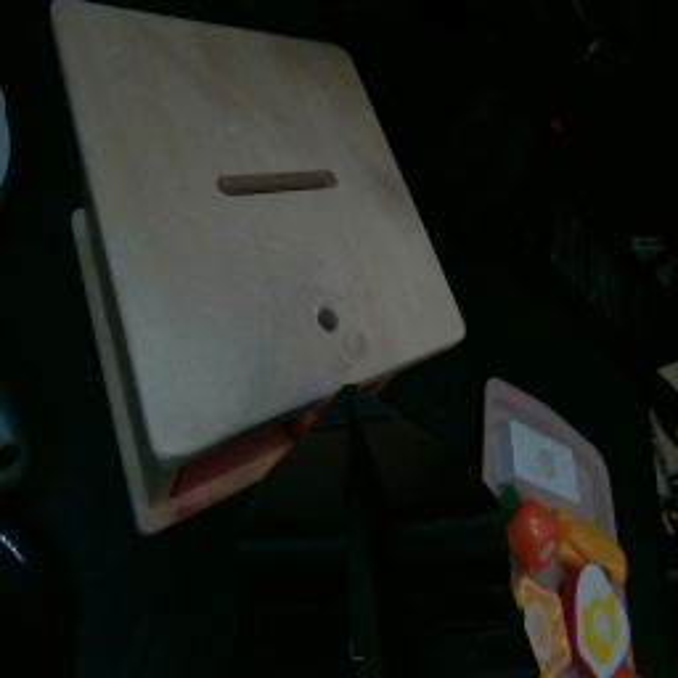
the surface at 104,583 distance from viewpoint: 19.2 cm
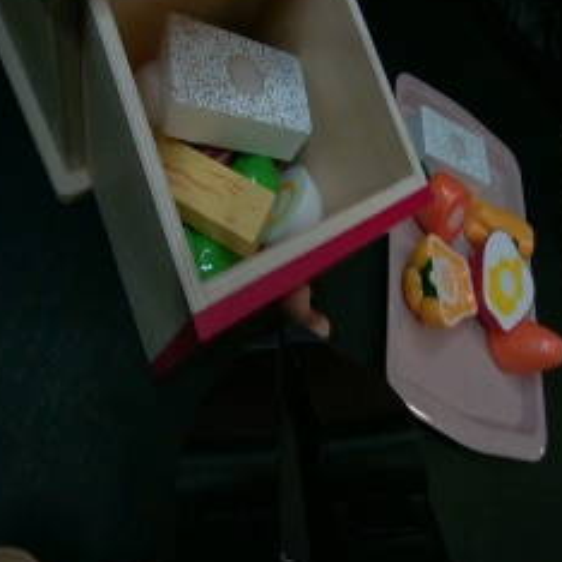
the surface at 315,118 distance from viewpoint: 19.8 cm
